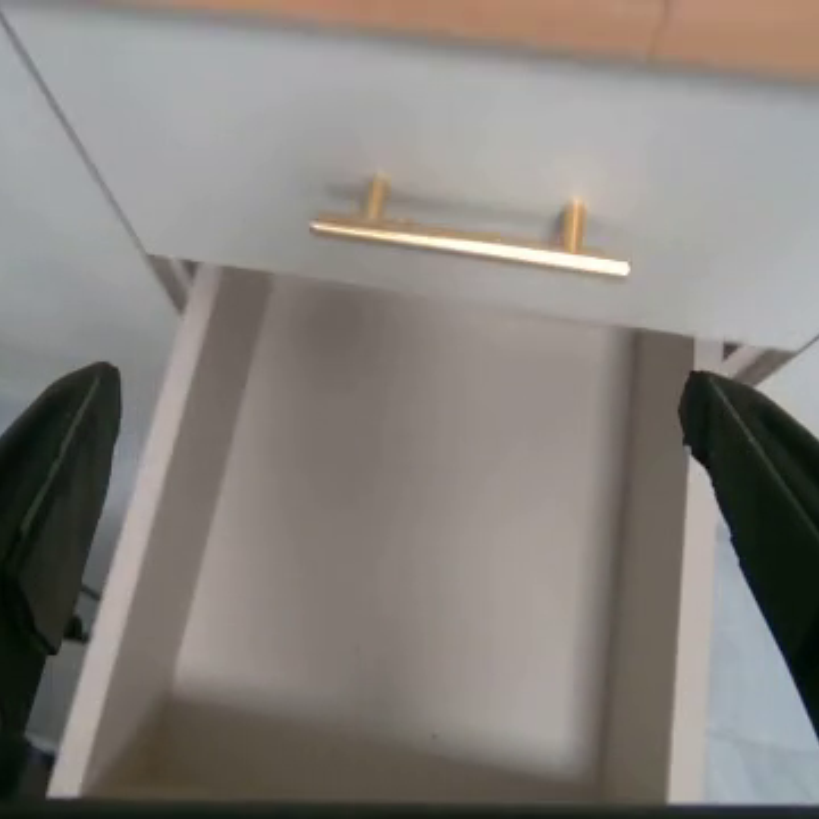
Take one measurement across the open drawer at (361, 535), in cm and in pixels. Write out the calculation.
Real size ~ 34.9 cm
Edge pixels: (124, 531), (683, 541)
Size in pixels = sqrt((683 - 124)**2 + (541 - 531)**2) = 559 px
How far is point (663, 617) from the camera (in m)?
0.473
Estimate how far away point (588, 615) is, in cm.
56.4
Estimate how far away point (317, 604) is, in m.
0.577
